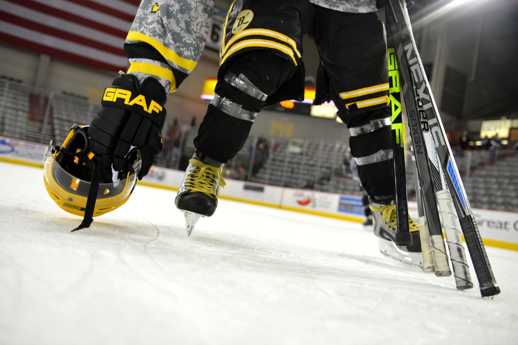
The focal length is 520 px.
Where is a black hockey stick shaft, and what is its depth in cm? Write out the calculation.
Position in the image: (425, 182)
Endpoints: (387, 6), (445, 275)
Size in pixels = √((445 - 387)² + (275 - 6)²) = 275 px
True size ≈ 80.6 cm
Depth = focal length × true size / size in pixels = 520 × 80.6 / 275 = 152.4 cm
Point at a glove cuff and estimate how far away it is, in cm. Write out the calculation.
Position in the image: (137, 97)
Endpoints: (106, 87), (164, 108)
Size in pixels = √((164 - 106)² + (108 - 87)²) = 62 px
True size ≈ 17.8 cm
Depth = focal length × true size / size in pixels = 520 × 17.8 / 62 = 149.3 cm
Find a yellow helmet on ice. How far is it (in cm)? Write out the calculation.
Position in the image: (81, 179)
Endpoints: (47, 150), (119, 206)
Size in pixels = √((119 - 47)² + (206 - 150)²) = 91 px
True size ≈ 25.2 cm
Depth = focal length × true size / size in pixels = 520 × 25.2 / 91 = 144.0 cm
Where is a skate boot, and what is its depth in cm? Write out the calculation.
Position in the image: (199, 189)
Endpoints: (188, 235), (207, 157)
Size in pixels = √((207 - 188)² + (235 - 157)²) = 80 px
True size ≈ 25.9 cm
Depth = focal length × true size / size in pixels = 520 × 25.9 / 80 = 168.3 cm
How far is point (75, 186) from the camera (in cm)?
141.9
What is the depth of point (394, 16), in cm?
181.4
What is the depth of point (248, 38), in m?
1.66
